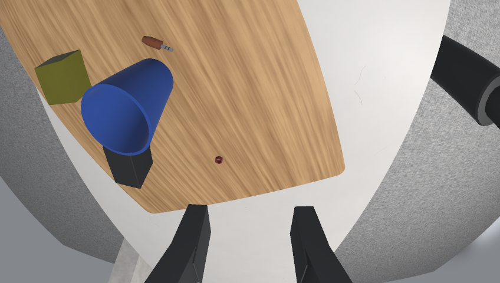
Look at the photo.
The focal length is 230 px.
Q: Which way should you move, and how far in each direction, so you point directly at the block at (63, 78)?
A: 21.8 cm left, 6.1 cm up
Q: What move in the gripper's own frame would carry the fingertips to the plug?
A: 9.7 cm left, 8.1 cm up, 14.5 cm forward
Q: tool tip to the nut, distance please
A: Around 20.8 cm
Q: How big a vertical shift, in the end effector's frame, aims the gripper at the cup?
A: 1.3 cm up
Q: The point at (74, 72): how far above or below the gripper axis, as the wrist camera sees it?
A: 6.4 cm up
